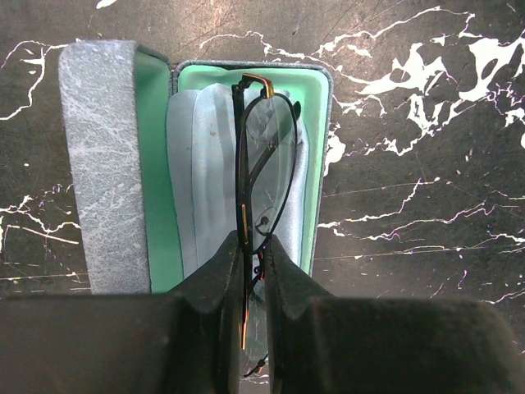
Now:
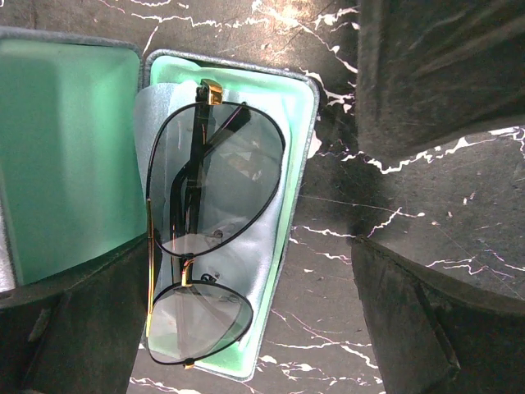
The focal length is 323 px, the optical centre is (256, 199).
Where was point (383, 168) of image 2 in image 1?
[398, 151]
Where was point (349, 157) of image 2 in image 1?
[369, 150]
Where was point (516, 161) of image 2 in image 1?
[494, 116]
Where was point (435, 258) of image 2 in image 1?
[457, 210]
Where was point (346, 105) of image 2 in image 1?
[358, 109]
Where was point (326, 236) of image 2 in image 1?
[366, 222]
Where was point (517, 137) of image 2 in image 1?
[490, 98]
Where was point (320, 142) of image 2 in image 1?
[344, 145]
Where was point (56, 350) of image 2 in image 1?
on the gripper
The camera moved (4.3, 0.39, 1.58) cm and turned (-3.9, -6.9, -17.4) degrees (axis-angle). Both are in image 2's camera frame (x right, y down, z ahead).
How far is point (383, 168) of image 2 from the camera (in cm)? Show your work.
Match in image 1: (398, 151)
Lens distortion: small
Without the rotation = (398, 151) rotated by (3.9, 6.9, 17.4) degrees = (460, 179)
Disparity in x = 460 − 383 = 77 px
Pixels from centre = 460 − 256 = 204 px
Depth = (focal length × move right − pixels from centre × move ahead) / disparity = (323 × 4.3 − 204 × 1.58) / 77 = (1388.9 − 322.32) / 77 = 1066.58 / 77 = 13.9 cm
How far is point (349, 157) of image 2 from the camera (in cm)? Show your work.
Match in image 1: (369, 150)
Lens distortion: small
Without the rotation = (369, 150) rotated by (3.9, 6.9, 17.4) degrees = (429, 169)
Disparity in x = 429 − 349 = 80 px
Pixels from centre = 429 − 256 = 173 px
Depth = (focal length × move right − pixels from centre × move ahead) / disparity = (323 × 4.3 − 173 × 1.58) / 80 = (1388.9 − 273.34) / 80 = 1115.56 / 80 = 13.9 cm
